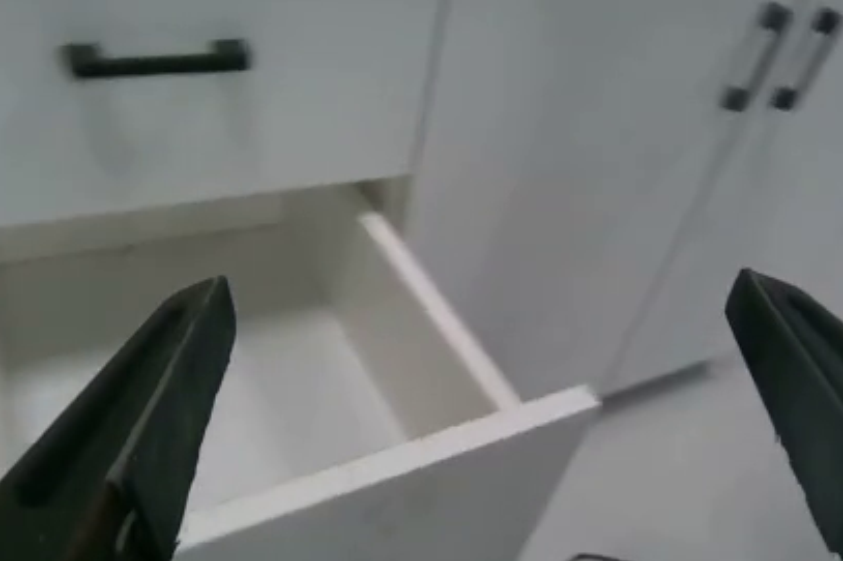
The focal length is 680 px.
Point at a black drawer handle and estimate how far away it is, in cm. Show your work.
Pixel: (90, 67)
Endpoints: (65, 62), (249, 57)
Span in the image = √((249 - 65)² + (62 - 57)²) = 184 px
Real span ≈ 10.2 cm
Distance = focal length · real span / span in the image = 680 · 10.2 / 184 = 37.7 cm
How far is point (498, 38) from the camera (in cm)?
51.2
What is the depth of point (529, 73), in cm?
55.1
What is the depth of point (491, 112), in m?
0.560
